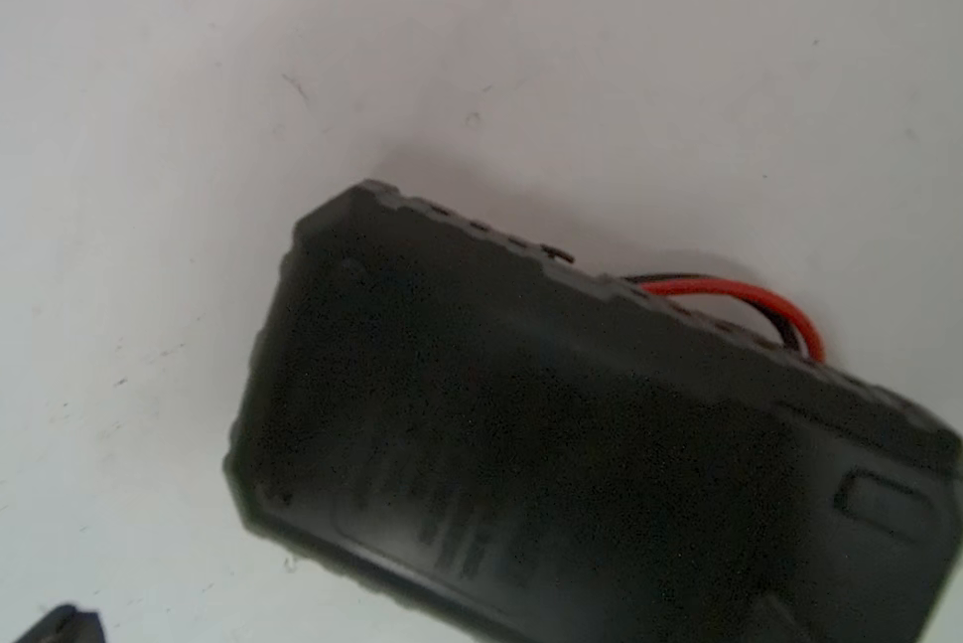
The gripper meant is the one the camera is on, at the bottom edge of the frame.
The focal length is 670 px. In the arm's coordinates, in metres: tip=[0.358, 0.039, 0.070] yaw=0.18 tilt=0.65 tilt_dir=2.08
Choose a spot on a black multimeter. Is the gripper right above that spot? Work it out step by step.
Black multimeter: at (542, 452)
Where the gripper would land: (455, 581)
Error right in the picture: about 0.016 m
Error up in the picture: about 0.021 m
Picture right, in the arm's axes = (cos(yaw), sin(yaw)) = (cos(0.18), sin(0.18)) = (0.984, 0.179)
Picture up, in the arm's axes = (-sin(yaw), cos(yaw)) = (-0.179, 0.984)
Move = error right * picture right + error up * picture up = 0.016 * (0.984, 0.179) + 0.021 * (-0.179, 0.984) = (0.012, 0.024) m
New position = tip + move = (0.358, 0.039) + (0.012, 0.024) = (0.370, 0.063) m
Length of the move = sqrt(0.012^2 + 0.024^2) = 0.027 m
Lined up (within 0.02 m)? 0.027 >= 0.02, so no
